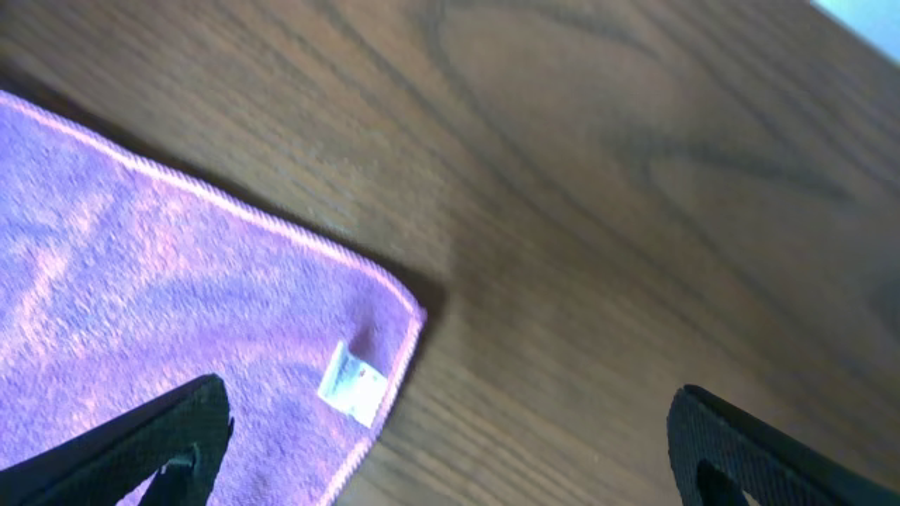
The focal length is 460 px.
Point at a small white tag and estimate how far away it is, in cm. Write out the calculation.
Location: (352, 383)
Opposite edges: (327, 368), (382, 400)
Size in the image = √((382 - 327)² + (400 - 368)²) = 64 px
Actual size ≈ 2.6 cm
Depth = focal length × actual size / size in the image = 460 × 2.6 / 64 = 18.7 cm
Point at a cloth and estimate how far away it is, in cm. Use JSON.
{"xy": [169, 309], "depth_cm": 18.0}
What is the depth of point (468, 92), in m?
0.192
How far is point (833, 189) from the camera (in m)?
0.203
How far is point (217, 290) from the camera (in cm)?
18.2
